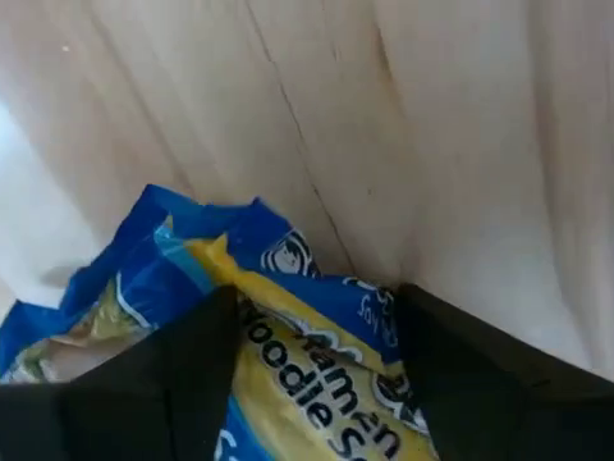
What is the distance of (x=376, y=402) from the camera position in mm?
92

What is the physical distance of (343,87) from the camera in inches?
3.19

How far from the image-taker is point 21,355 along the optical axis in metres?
0.097

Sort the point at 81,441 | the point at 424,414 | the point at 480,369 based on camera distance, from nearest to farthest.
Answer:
1. the point at 81,441
2. the point at 480,369
3. the point at 424,414

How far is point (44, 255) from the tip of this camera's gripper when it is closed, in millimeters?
79

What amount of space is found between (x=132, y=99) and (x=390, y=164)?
0.187 feet

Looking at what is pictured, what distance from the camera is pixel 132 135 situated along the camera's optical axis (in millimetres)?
91

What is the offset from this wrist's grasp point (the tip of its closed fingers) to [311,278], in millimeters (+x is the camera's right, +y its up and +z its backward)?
(-3, 8, 15)

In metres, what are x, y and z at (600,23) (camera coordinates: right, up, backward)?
(0.049, 0.035, -0.072)

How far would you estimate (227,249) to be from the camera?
0.092m

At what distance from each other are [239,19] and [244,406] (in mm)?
83

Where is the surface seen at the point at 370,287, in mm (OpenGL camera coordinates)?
(15, -13, -99)

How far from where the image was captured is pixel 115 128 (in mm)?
90

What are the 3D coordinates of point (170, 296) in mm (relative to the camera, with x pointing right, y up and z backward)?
(-31, -15, -91)

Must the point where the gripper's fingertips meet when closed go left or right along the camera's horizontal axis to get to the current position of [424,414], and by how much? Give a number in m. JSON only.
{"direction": "right", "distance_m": 0.022}

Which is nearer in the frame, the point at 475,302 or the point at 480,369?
the point at 480,369

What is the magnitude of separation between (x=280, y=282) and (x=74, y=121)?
0.195ft

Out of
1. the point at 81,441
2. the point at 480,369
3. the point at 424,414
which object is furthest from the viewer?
the point at 424,414

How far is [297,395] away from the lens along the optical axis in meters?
0.092

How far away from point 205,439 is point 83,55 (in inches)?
3.22

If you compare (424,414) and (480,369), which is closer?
(480,369)

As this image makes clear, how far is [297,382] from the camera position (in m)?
0.093

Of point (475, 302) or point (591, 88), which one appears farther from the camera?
point (475, 302)

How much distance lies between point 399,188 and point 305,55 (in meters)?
0.034

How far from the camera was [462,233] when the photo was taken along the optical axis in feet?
0.306

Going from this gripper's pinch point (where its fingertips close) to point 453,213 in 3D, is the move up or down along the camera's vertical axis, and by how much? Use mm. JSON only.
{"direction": "up", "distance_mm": 23}

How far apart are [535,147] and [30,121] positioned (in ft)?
0.360
